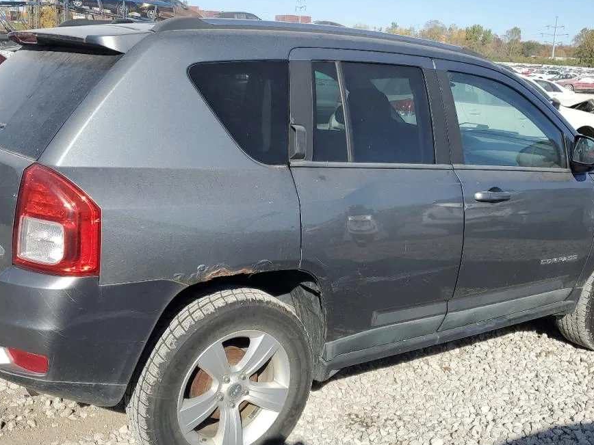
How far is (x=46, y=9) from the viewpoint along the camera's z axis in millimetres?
12798

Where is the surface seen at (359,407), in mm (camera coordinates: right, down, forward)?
(334, 987, 3727)

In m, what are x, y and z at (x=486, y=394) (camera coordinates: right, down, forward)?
(1.08, 0.98, 4.01)

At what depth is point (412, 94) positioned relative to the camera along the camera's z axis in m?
3.55

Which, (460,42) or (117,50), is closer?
(117,50)

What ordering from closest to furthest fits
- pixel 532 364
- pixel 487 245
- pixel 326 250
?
pixel 326 250 → pixel 487 245 → pixel 532 364

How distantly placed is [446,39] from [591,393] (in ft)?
247

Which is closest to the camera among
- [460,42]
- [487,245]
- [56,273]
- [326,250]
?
[56,273]

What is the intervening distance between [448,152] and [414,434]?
144 cm

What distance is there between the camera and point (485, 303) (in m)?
3.86

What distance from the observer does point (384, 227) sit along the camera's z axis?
10.5ft

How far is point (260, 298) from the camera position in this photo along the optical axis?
292 centimetres

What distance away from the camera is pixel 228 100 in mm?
2916

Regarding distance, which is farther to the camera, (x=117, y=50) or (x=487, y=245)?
(x=487, y=245)

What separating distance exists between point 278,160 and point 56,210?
95cm

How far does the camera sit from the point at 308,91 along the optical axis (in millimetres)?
3157

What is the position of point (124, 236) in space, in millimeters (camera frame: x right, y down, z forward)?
(-634, 53, 2562)

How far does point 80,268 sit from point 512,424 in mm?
2418

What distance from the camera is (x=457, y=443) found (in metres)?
3.46

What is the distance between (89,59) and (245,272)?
109 centimetres

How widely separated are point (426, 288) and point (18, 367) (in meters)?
1.91

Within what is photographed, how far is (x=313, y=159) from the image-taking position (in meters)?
3.10

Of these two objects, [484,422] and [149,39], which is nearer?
[149,39]
